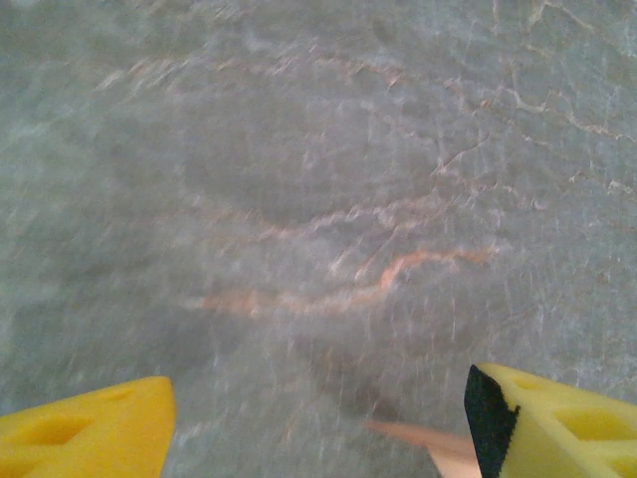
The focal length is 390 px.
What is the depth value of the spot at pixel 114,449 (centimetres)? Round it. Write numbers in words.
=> seven centimetres
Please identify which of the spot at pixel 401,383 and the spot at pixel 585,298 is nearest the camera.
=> the spot at pixel 401,383
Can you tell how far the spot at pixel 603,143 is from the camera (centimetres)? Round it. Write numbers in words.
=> twenty-nine centimetres
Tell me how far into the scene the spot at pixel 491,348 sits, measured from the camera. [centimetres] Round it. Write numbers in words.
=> twenty-three centimetres
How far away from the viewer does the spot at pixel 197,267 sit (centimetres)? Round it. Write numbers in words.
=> fifteen centimetres
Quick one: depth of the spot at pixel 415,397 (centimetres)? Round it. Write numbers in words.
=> twenty centimetres
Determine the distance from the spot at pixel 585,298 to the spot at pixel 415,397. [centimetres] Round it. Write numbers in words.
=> sixteen centimetres
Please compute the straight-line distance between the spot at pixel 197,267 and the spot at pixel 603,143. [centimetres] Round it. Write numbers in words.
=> thirty centimetres
